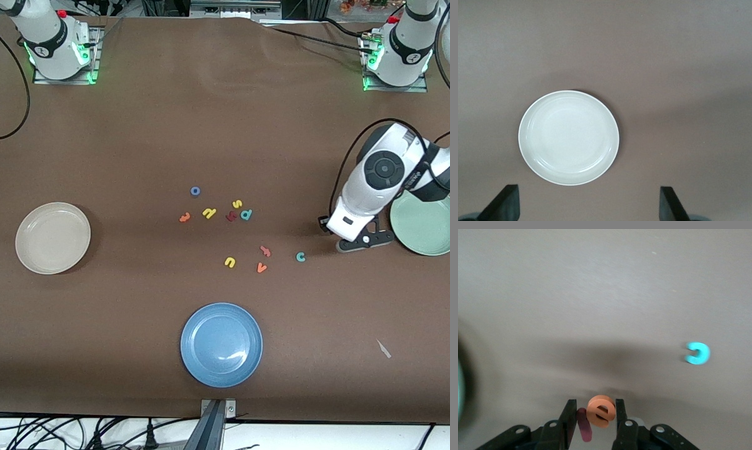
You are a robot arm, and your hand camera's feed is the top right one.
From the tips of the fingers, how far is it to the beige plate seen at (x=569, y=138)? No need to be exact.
0.34 m.
